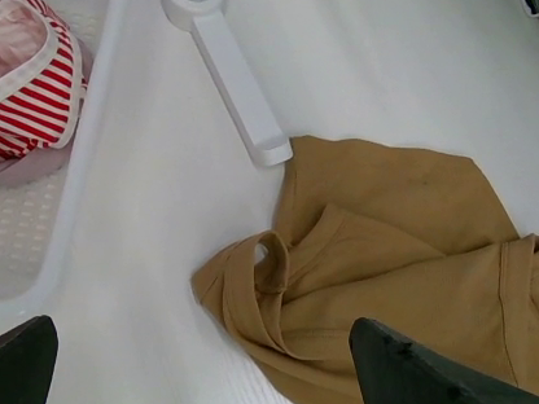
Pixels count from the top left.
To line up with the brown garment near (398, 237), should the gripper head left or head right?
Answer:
Right.
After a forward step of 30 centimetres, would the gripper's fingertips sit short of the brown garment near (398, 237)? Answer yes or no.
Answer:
No.
